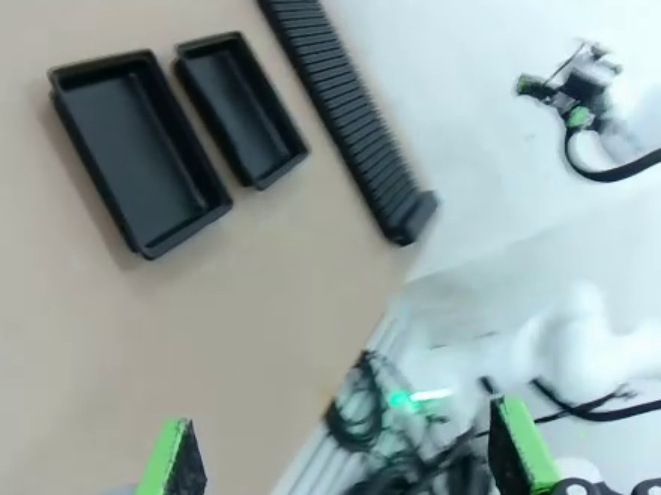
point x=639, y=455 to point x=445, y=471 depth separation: 1122 mm
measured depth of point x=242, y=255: 571 mm
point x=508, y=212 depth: 1982 mm
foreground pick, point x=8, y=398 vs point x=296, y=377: point x=8, y=398
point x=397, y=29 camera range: 1900 mm
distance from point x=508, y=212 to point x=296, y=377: 1598 mm
